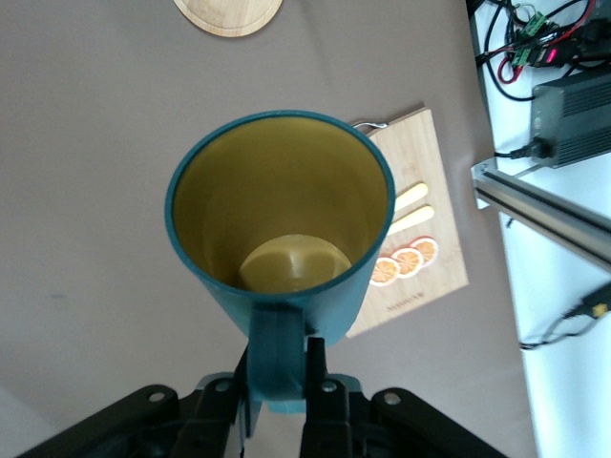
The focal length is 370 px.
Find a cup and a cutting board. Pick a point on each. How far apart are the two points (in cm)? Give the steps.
Cup: at (281, 199), depth ≈ 18.6 cm
Cutting board: at (408, 145), depth ≈ 52.9 cm
Gap across the image ≈ 19.0 cm
Depth gap = 52.9 − 18.6 = 34.3 cm
Straight-line distance = √(gap across the image² + depth gap²) = √(19.0² + 34.3²) = 39.2 cm
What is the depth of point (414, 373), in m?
0.764
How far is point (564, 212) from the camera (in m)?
0.438
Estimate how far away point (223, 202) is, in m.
0.169
